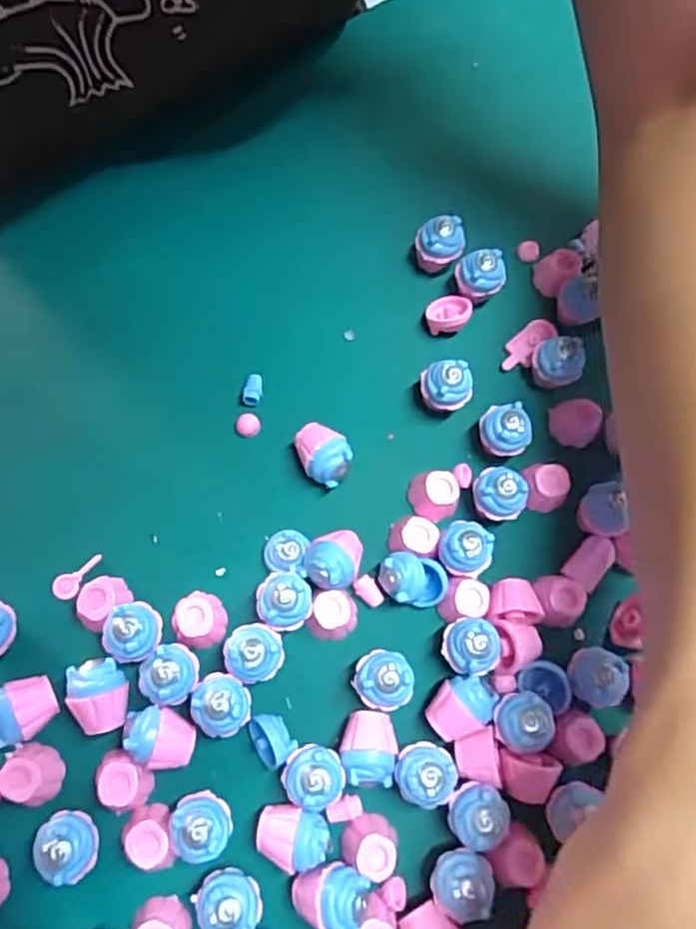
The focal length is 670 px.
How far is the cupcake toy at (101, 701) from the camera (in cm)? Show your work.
Endpoints: (95, 658), (95, 736)
Real size ≈ 2.7 cm
Size in the image = 736 - 658 = 78 px
Depth = focal length * real size / size in the image = 670 * 2.7 / 78 = 23.2 cm
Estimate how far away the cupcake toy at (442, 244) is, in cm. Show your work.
Endpoints: (439, 215), (439, 273)
Real size ≈ 2.6 cm
Size in the image = 273 - 215 = 58 px
Depth = focal length * real size / size in the image = 670 * 2.6 / 58 = 30.0 cm
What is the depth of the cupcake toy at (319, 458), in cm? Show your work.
Endpoints: (322, 424), (323, 486)
Real size ≈ 2.5 cm
Size in the image = sqrt((323 - 322)^2 + (486 - 424)^2) = 62 px
Depth = focal length * real size / size in the image = 670 * 2.5 / 62 = 27.0 cm
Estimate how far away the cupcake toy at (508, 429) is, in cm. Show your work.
Endpoints: (505, 403), (505, 458)
Real size ≈ 2.2 cm
Size in the image = 458 - 403 = 55 px
Depth = focal length * real size / size in the image = 670 * 2.2 / 55 = 26.8 cm
